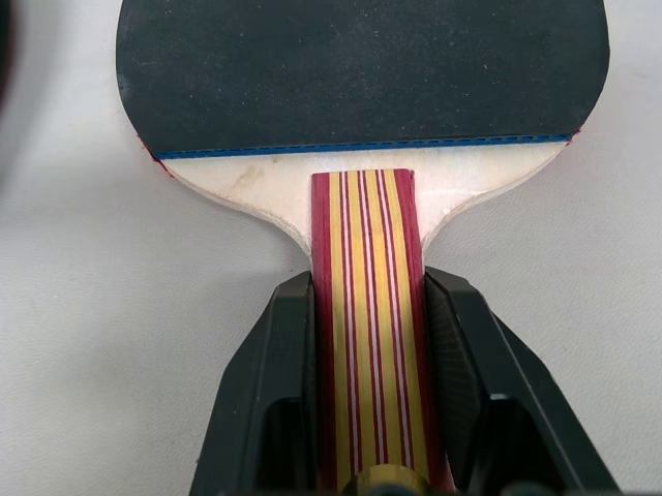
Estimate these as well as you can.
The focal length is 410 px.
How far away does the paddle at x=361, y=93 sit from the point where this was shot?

109 millimetres

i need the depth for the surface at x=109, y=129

130 millimetres

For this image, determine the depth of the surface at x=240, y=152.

107 millimetres

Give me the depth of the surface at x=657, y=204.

120 millimetres

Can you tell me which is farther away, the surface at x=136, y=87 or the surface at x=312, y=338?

the surface at x=136, y=87

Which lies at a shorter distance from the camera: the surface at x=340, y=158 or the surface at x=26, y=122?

the surface at x=340, y=158

